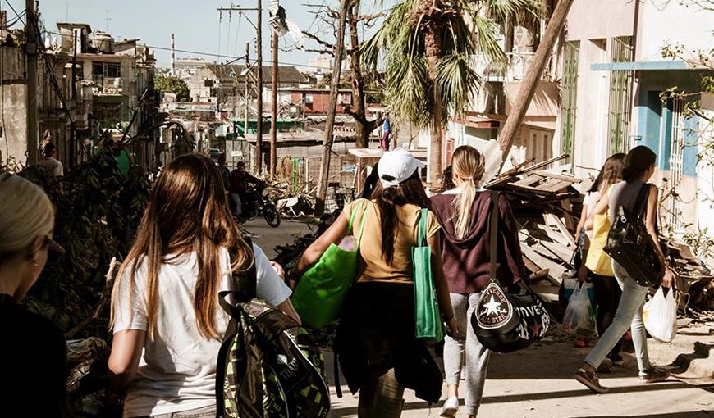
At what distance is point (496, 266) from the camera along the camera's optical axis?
6.83 meters

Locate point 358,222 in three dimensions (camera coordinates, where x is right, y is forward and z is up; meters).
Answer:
(0.01, 5.57, -0.07)

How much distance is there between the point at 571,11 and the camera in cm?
2322

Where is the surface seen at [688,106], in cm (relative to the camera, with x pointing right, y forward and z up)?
(348, 1155, 107)

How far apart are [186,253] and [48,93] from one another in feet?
126

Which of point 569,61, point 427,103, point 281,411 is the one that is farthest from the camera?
point 569,61

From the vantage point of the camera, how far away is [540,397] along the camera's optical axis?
8125mm

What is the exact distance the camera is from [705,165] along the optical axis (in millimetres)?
13695

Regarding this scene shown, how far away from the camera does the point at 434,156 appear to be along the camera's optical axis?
63.6 feet

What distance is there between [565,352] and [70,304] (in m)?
4.89

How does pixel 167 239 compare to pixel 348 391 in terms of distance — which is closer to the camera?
pixel 167 239

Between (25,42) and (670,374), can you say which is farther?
(25,42)

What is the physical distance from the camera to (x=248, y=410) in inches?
139

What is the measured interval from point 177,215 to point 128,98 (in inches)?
2593

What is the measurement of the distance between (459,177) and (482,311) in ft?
2.83

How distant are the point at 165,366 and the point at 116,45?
78.3 meters

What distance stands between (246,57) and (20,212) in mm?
62927

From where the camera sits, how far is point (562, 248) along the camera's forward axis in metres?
12.7

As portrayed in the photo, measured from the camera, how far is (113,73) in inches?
2916

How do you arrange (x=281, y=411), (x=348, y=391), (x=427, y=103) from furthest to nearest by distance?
(x=427, y=103) > (x=348, y=391) > (x=281, y=411)

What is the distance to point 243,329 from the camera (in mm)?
3613

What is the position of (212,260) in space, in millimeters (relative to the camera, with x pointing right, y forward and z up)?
(-490, 3734, -175)

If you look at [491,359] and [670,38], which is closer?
[491,359]
